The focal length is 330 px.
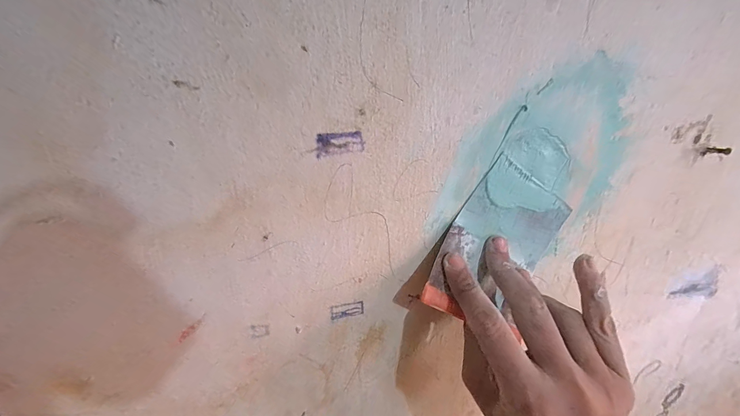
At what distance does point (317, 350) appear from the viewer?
0.206 m

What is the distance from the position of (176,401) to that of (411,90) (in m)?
0.217

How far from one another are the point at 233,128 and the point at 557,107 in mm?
180

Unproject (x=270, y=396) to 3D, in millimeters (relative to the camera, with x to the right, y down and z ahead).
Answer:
(-63, 120, 207)

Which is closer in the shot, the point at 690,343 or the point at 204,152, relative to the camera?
the point at 204,152

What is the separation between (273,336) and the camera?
19.3cm

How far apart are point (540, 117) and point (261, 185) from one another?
16.3 centimetres

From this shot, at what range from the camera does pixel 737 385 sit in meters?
0.463

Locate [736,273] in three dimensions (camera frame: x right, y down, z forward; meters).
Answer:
(0.374, 0.067, 0.332)

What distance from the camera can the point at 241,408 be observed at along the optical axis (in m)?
0.204

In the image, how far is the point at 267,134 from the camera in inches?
5.94

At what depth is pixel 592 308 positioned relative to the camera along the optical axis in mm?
173

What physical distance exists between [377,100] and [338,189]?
0.160 ft

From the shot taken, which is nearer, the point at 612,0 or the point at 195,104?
the point at 195,104

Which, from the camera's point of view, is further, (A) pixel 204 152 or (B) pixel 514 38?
(B) pixel 514 38

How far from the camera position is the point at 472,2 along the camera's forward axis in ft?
0.514

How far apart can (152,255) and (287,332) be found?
85mm

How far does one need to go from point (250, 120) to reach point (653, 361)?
0.464 metres

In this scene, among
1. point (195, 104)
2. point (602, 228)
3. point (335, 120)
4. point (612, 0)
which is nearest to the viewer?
point (195, 104)

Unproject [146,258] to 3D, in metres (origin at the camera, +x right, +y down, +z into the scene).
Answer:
(-0.106, 0.024, 0.155)

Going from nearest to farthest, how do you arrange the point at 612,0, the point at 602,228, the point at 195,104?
the point at 195,104 < the point at 612,0 < the point at 602,228

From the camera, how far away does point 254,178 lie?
15.7 centimetres

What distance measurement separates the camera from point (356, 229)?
18.3 centimetres
